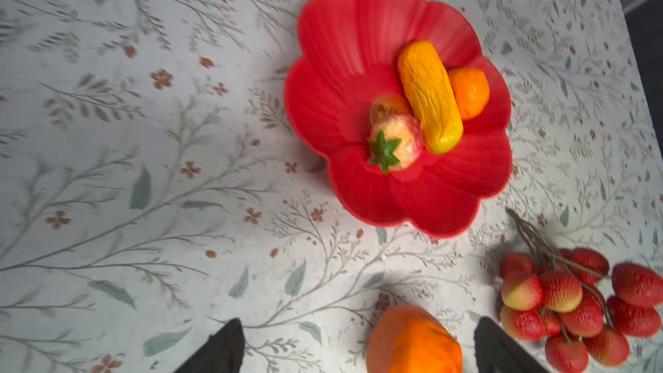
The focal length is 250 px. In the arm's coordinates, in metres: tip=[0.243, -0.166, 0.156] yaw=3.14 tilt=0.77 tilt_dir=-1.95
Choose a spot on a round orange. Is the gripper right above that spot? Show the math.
Round orange: at (414, 357)
Where the gripper would land: (302, 287)
Gap right in the picture ≈ 0.074 m
Gap up in the picture ≈ -0.042 m
Picture right, in the arm's axes = (cos(yaw), sin(yaw)) = (cos(3.14), sin(3.14)) = (-1.000, 0.002)
Picture up, in the arm's axes = (-sin(yaw), cos(yaw)) = (-0.002, -1.000)
Move = gap right · picture right + gap up · picture up = 0.074 · (-1.000, 0.002) + (-0.042) · (-0.002, -1.000) = (-0.074, 0.042) m
Goal = tip + move = (0.243, -0.166) + (-0.074, 0.042) = (0.169, -0.124) m
Length of the move = √((-0.074)² + 0.042²) = 0.085 m
Lined up (within 0.02 m)? 0.085 ≥ 0.02, so no
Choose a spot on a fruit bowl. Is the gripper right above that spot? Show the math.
Fruit bowl: at (357, 28)
Where the gripper would land: (302, 287)
Gap right in the picture ≈ 0.043 m
Gap up in the picture ≈ 0.244 m
Picture right, in the arm's axes = (cos(yaw), sin(yaw)) = (cos(3.14), sin(3.14)) = (-1.000, 0.002)
Picture up, in the arm's axes = (-sin(yaw), cos(yaw)) = (-0.002, -1.000)
Move = gap right · picture right + gap up · picture up = 0.043 · (-1.000, 0.002) + 0.244 · (-0.002, -1.000) = (-0.043, -0.244) m
Goal = tip + move = (0.243, -0.166) + (-0.043, -0.244) = (0.200, -0.410) m
Length of the move = √((-0.043)² + (-0.244)²) = 0.248 m
Lined up (within 0.02 m)? 0.248 ≥ 0.02, so no
